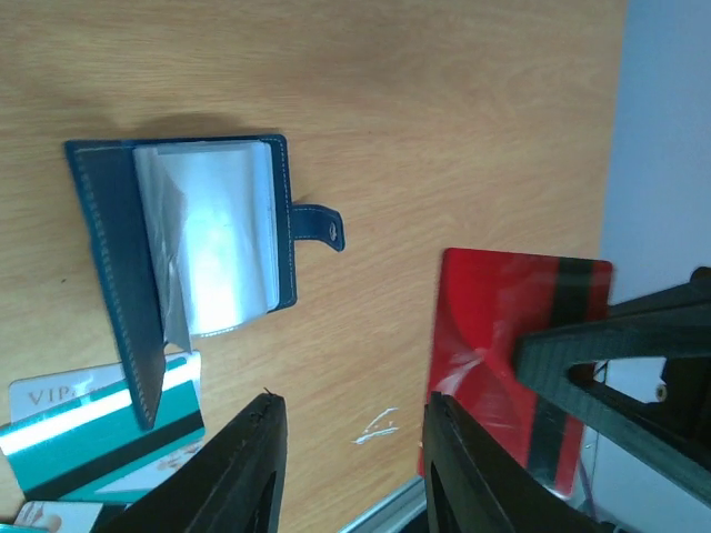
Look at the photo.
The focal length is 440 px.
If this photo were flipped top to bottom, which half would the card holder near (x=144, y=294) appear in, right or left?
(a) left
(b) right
a
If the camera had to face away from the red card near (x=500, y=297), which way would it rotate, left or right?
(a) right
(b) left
b
